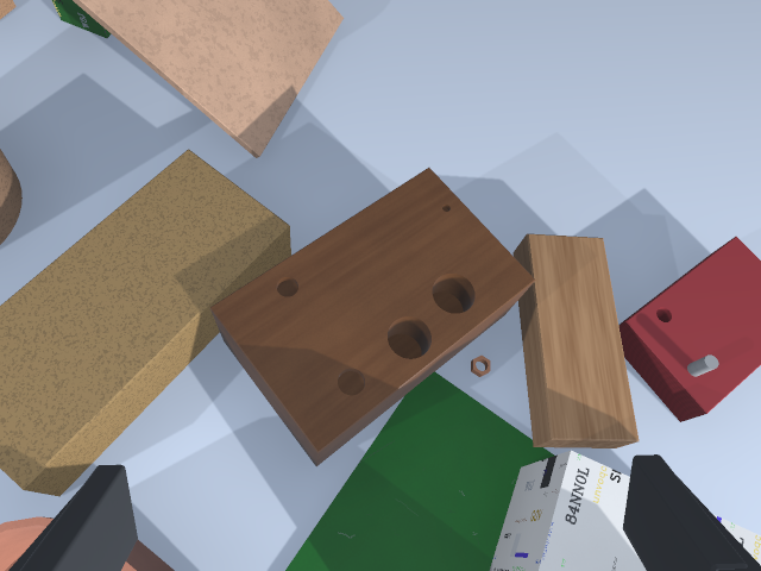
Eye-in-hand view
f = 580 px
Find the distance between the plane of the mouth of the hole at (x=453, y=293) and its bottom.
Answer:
23 millimetres
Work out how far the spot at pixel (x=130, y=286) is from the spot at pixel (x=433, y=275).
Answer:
143 millimetres
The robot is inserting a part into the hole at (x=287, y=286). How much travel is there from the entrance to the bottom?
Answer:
4 millimetres
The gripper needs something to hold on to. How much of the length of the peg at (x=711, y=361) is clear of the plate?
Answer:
15 millimetres
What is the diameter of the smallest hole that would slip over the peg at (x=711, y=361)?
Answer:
7 millimetres
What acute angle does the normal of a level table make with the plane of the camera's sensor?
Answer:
65°
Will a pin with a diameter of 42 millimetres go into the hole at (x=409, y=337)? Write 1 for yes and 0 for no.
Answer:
0
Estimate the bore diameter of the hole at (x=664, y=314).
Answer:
9 millimetres
